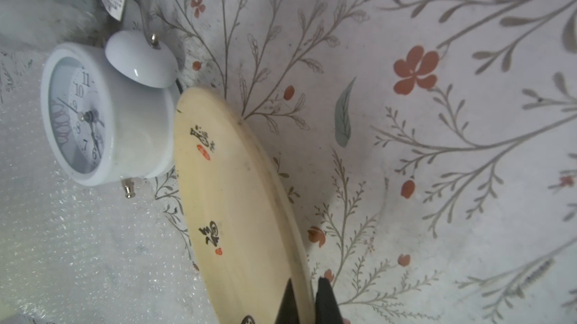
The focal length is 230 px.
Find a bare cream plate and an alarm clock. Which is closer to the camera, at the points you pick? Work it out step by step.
Bare cream plate: pixel (232, 269), depth ≈ 16.5 cm
Alarm clock: pixel (109, 91), depth ≈ 12.7 cm
Depths: 12.7 < 16.5
Closer: alarm clock
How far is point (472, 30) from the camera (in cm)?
9.2
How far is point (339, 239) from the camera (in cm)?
13.6
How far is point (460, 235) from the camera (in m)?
0.109
